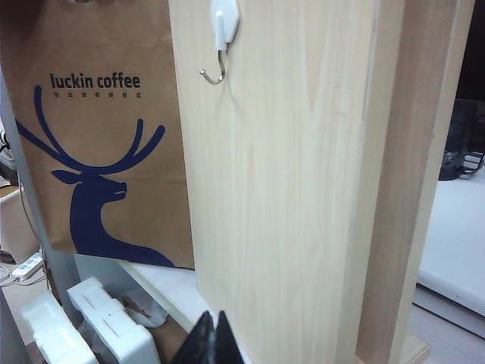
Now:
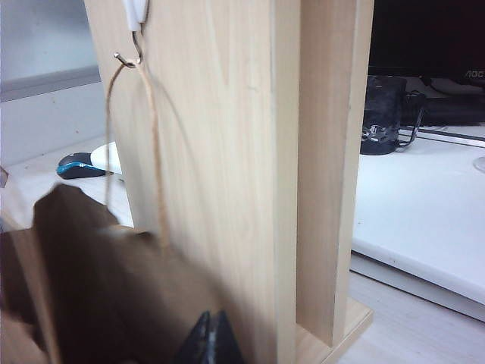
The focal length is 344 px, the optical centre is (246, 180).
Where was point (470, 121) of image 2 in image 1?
out of view
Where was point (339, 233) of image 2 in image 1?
[407, 263]
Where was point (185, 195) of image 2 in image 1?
[251, 208]
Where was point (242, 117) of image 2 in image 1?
[326, 141]
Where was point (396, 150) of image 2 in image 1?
[461, 177]
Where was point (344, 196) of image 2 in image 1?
[416, 226]
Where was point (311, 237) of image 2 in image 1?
[374, 263]
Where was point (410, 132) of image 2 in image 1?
[478, 159]
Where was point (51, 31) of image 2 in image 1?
hidden
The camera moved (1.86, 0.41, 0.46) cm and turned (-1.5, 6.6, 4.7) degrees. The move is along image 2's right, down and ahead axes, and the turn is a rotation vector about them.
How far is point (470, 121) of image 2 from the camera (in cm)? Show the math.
Same point in image 1: out of view, so can't triangulate
Depth ≈ 56.9 cm
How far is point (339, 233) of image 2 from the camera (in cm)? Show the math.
Same point in image 1: (407, 263)
Lens distortion: small
With the camera's turn undone = (407, 263) rotated by (1.5, -6.6, -4.7) degrees = (366, 239)
Disparity in x = 366 − 339 = 27 px
Pixels from centre = 366 − 246 = 120 px
Depth = (focal length × move right − pixels from centre × move ahead) ÷ disparity = (344 × 1.86 − 120 × 0.46) ÷ 27 = (639.84 − 55.2) ÷ 27 = 584.64 ÷ 27 = 21.7 cm
